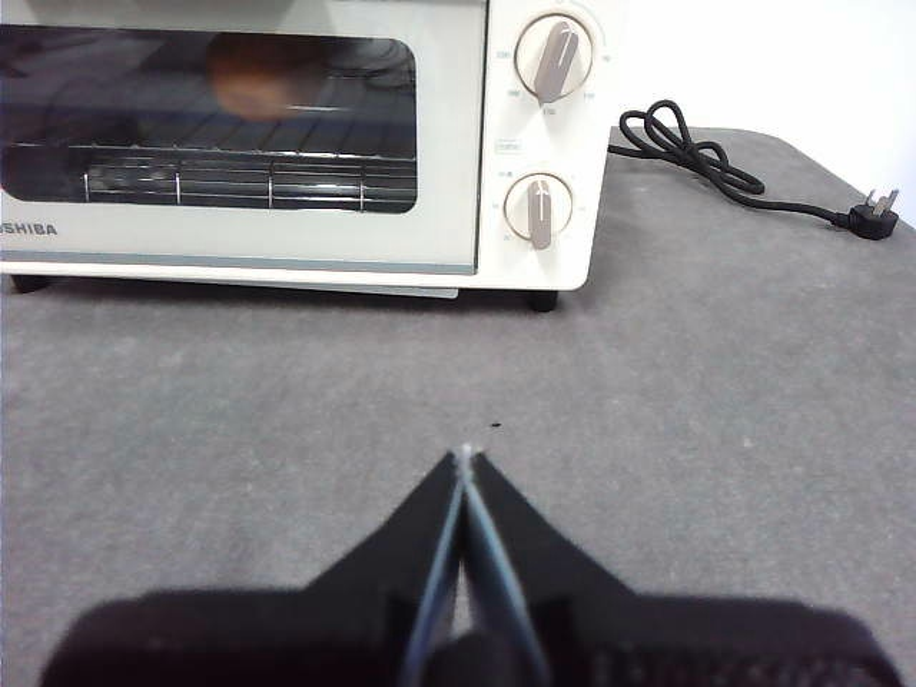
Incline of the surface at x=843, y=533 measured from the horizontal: 0°
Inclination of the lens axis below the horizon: 35°
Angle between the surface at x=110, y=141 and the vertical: 0°
